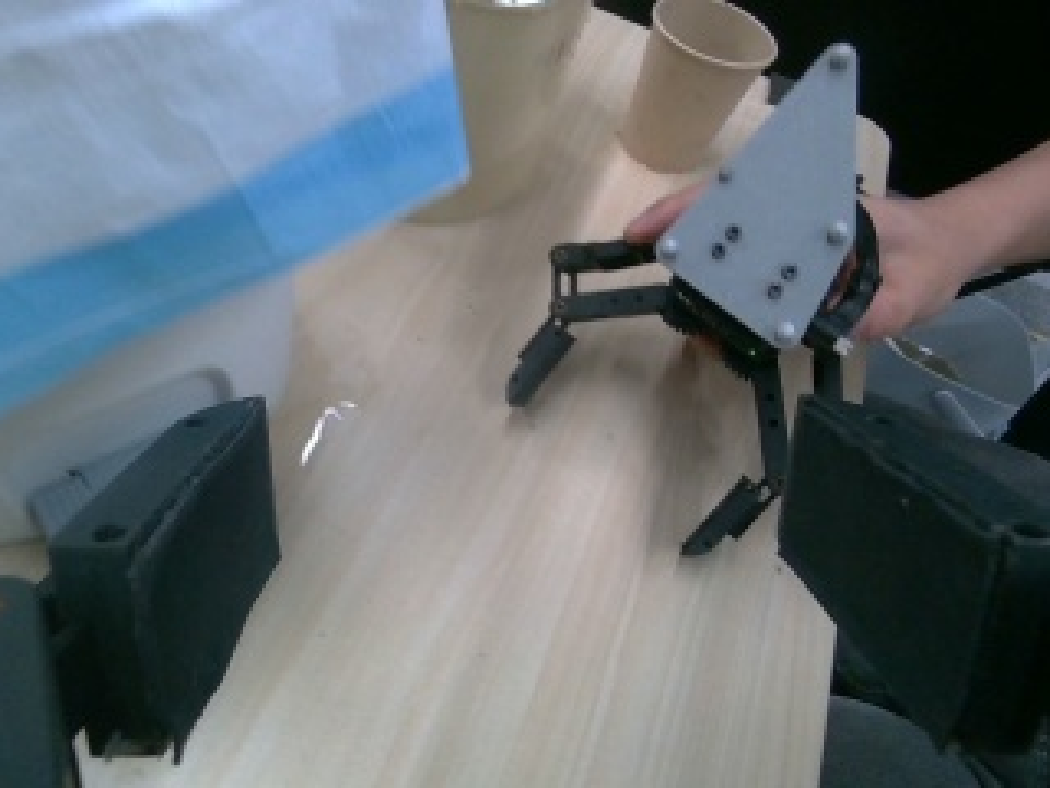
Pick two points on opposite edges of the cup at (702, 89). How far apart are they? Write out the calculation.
True size ≈ 5.8 cm
Endpoints: (640, 72), (738, 99)
Size in the image = √((738 - 640)² + (99 - 72)²) = 102 px
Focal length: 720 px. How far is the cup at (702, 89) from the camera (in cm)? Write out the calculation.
Depth = focal length · true size / size in the image = 720 · 5.8 / 102 = 40.9 cm
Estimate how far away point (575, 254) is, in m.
0.302
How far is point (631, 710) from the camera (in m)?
0.261
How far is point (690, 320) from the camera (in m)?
0.290
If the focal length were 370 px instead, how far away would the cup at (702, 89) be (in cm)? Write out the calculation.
Depth = focal length · true size / size in the image = 370 · 5.8 / 102 = 21.0 cm
